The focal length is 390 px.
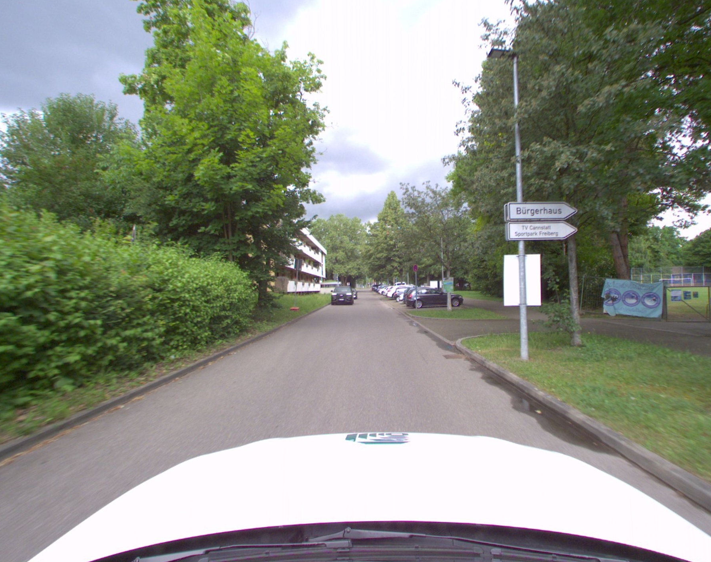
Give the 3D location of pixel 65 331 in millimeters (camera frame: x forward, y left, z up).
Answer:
(5172, 3756, -649)

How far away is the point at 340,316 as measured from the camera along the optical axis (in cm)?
2128

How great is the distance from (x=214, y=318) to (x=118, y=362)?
146 inches

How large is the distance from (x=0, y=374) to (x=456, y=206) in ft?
64.0

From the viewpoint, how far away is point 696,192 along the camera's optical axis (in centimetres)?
1851

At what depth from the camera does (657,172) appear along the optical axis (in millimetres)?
6789

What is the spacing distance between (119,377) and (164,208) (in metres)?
9.15

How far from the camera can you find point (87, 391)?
5252 millimetres

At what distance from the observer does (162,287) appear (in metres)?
7.73

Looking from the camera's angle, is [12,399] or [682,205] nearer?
[12,399]

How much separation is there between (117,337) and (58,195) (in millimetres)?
12136

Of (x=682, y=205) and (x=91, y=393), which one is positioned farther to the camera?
(x=682, y=205)

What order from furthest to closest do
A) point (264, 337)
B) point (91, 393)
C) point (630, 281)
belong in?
point (630, 281)
point (264, 337)
point (91, 393)

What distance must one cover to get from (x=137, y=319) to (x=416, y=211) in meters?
15.9

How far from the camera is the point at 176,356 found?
25.2 ft

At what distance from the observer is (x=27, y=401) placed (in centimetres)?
454

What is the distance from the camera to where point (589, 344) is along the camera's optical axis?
7636 mm

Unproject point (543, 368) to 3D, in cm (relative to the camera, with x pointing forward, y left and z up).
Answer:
(658, -329, -150)

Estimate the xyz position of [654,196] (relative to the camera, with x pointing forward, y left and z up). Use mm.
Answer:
(20586, -16512, 4597)

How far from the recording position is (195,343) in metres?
8.92

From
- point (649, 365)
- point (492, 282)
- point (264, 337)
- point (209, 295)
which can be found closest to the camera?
point (649, 365)

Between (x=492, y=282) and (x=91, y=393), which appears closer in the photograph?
(x=91, y=393)

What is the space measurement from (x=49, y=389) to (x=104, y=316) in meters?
1.81
